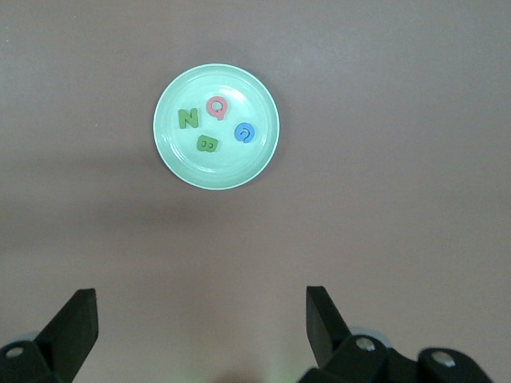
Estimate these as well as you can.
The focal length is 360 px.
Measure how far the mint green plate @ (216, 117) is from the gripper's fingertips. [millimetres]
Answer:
435
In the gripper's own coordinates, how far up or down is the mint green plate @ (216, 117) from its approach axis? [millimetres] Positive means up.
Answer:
87
